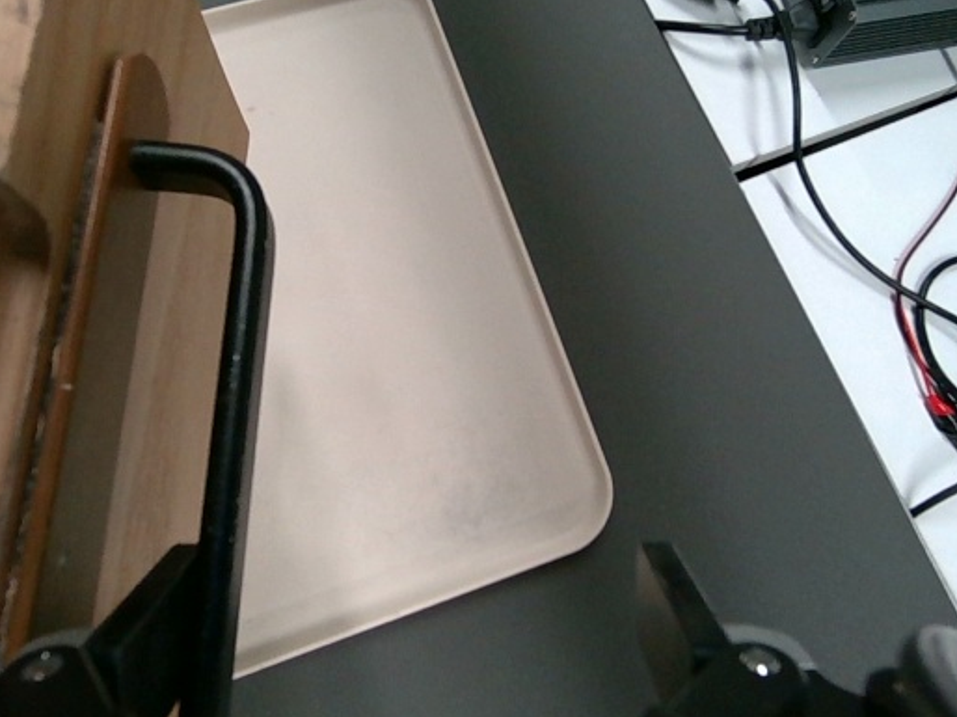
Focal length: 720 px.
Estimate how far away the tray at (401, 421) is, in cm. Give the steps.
Physical span ≈ 39.4 cm
Edges: (215, 7), (435, 605)
Span in pixels = √((435 − 215)² + (605 − 7)²) = 637 px
Distance from the camera = focal length × physical span ÷ span in pixels = 720 × 39.4 ÷ 637 = 44.5 cm
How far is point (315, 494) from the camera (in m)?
0.400
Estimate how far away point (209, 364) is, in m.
0.228
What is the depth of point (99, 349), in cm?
14.6
